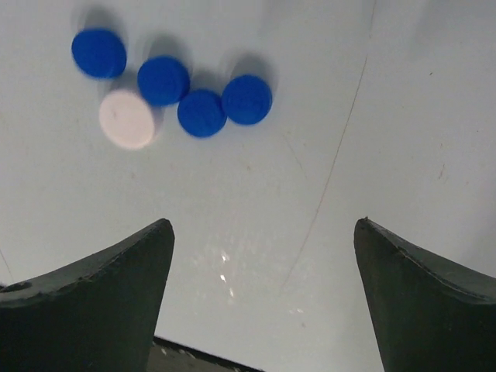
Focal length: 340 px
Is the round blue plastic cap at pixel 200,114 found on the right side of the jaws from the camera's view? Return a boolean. False
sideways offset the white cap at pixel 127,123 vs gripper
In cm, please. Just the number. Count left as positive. +8.8
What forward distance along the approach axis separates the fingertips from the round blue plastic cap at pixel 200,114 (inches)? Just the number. 3.4
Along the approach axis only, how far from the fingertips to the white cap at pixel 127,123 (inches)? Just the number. 3.5
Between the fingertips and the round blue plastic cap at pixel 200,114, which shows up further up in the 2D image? The round blue plastic cap at pixel 200,114
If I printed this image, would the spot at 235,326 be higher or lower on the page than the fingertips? Lower
